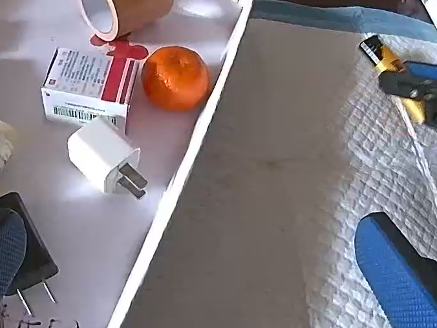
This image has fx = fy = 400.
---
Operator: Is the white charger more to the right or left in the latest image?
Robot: left
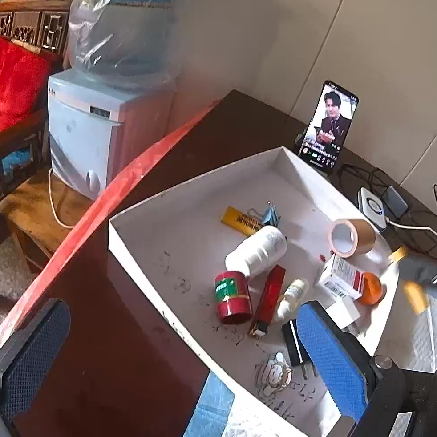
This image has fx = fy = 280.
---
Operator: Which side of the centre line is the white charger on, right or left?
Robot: right
